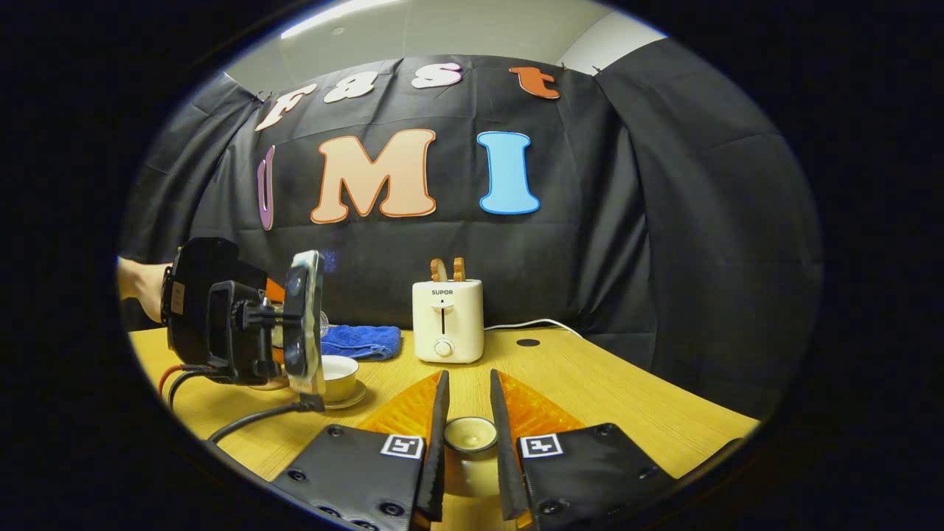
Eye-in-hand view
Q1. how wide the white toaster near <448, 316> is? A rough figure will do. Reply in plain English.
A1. Close to 124mm.

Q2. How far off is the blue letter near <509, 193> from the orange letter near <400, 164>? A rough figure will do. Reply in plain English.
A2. About 317mm apart.

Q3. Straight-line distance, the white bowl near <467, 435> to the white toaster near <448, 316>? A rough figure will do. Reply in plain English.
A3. Roughly 310mm in a straight line.

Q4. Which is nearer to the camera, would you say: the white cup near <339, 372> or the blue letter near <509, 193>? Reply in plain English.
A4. The white cup.

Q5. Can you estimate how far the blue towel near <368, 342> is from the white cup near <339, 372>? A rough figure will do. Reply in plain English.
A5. It's about 198mm.

